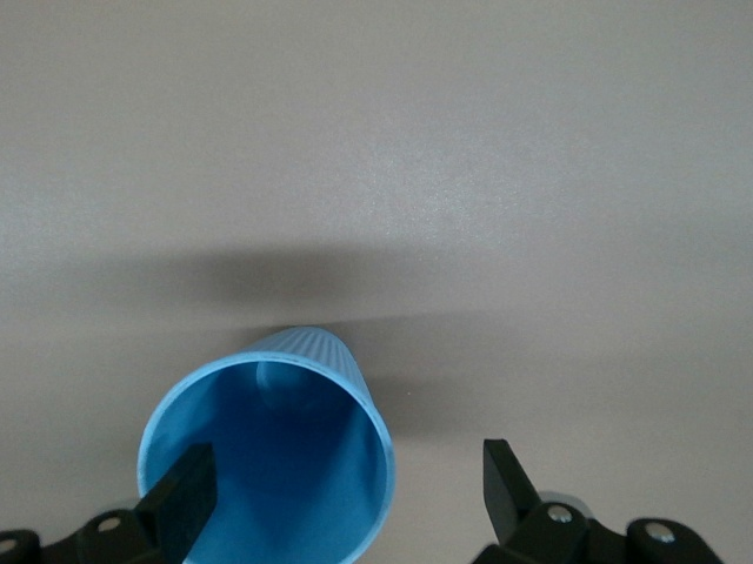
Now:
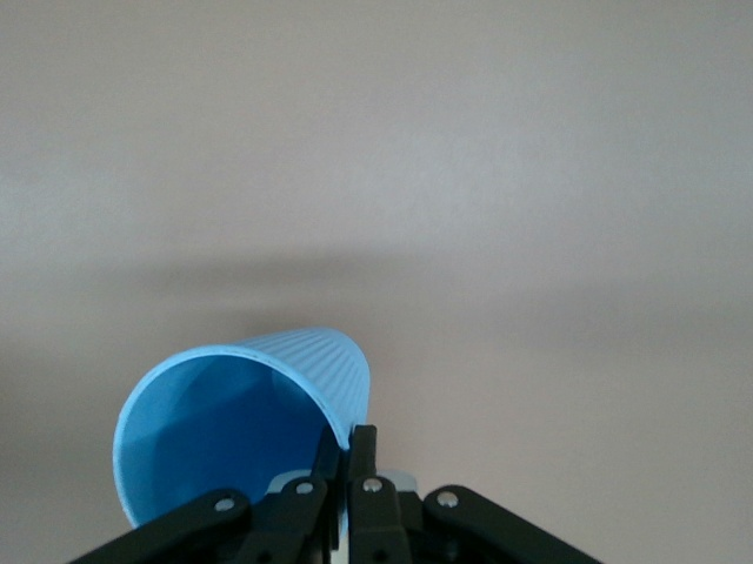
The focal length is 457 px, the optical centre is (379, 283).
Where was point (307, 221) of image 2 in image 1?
[174, 253]
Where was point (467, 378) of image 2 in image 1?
[464, 522]
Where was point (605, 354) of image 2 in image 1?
[699, 477]
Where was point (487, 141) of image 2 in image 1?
[498, 109]
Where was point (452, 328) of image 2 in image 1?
[437, 438]
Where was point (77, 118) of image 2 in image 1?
out of view
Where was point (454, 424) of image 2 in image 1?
out of view
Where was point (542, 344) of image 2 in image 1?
[593, 463]
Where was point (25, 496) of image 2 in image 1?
out of view
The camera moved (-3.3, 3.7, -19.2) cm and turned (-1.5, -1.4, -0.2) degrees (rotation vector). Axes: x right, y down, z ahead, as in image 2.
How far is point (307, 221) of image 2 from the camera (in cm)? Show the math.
Match in image 1: (174, 253)
Lens distortion: small
With the camera's turn undone = (174, 253) rotated by (1.5, 1.4, 0.2) degrees = (187, 241)
Shift in x = 187 - 307 = -120 px
Pixels from centre = 187 - 379 = -192 px
Depth = (focal length * move right - pixels from centre * move ahead) / shift = (457 * (-3.3) - (-192) * (-19.2)) / (-120) = (-1508.1 - 3686.4) / (-120) = -5194.5 / (-120) = 43.3 cm
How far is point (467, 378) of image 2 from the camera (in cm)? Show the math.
Match in image 1: (464, 522)
Lens distortion: small
With the camera's turn undone = (464, 522) rotated by (1.5, 1.4, 0.2) degrees = (474, 508)
Shift in y = 508 - 378 = 130 px
Pixels from centre = 508 - 283 = 225 px
Depth = (focal length * move down - pixels from centre * move ahead) / shift = (457 * 3.7 - 225 * (-19.2)) / 130 = (1690.9 - (-4320)) / 130 = 6010.9 / 130 = 46.2 cm
